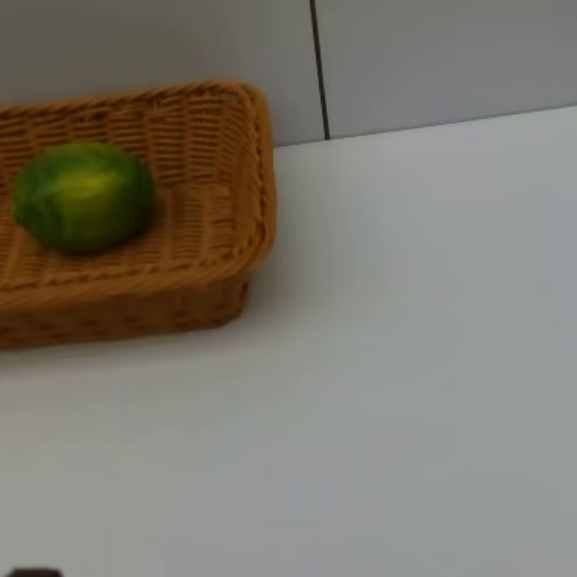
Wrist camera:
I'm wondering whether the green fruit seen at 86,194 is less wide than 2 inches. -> no
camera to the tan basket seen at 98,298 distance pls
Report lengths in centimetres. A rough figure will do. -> ~49 centimetres
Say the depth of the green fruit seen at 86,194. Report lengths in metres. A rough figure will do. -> ~0.55 metres
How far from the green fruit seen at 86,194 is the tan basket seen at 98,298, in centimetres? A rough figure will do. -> ~9 centimetres
